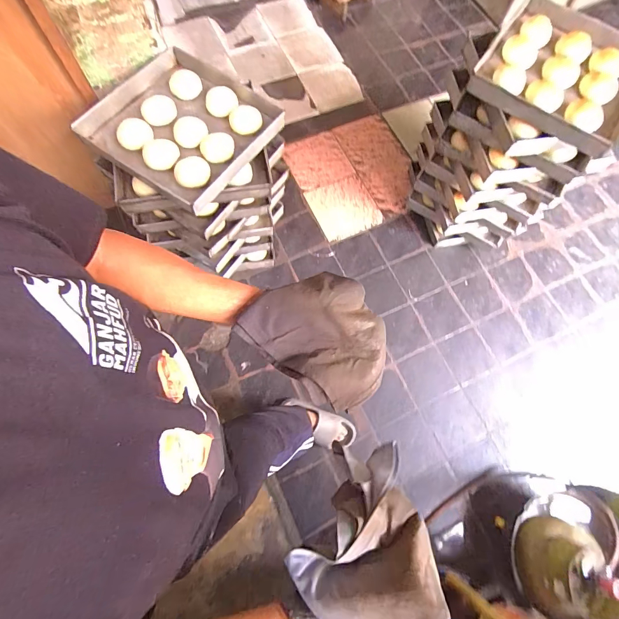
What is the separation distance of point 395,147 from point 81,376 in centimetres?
196.0

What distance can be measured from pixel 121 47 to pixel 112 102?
6.46 inches

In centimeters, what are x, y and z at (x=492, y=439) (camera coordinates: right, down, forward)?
(73.8, 52.5, 143.2)

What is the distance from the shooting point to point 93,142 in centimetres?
107.9

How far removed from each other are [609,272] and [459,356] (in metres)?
0.86

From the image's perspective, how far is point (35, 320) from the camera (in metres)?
0.21

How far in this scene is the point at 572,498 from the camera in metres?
1.21

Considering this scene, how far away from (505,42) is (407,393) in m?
1.25

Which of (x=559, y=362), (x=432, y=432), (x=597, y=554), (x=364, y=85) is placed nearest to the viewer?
(x=597, y=554)

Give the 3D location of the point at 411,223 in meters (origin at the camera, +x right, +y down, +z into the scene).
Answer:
(0.489, -0.416, 1.710)

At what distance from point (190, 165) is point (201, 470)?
0.96m

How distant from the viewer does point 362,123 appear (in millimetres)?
1890

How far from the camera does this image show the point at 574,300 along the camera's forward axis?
5.369 ft

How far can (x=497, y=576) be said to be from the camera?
1.18 m

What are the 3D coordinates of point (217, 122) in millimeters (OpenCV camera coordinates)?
(-306, -621, 1180)

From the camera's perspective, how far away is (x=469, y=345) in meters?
1.56

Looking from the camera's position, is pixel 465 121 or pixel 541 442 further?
pixel 541 442

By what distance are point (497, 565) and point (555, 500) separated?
299 millimetres

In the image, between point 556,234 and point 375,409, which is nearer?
point 375,409

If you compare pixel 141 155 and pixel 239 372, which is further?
pixel 239 372

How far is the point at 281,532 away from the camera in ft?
4.08

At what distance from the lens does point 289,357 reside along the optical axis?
0.50m

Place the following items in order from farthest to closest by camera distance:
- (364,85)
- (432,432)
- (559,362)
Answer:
(364,85) > (559,362) > (432,432)
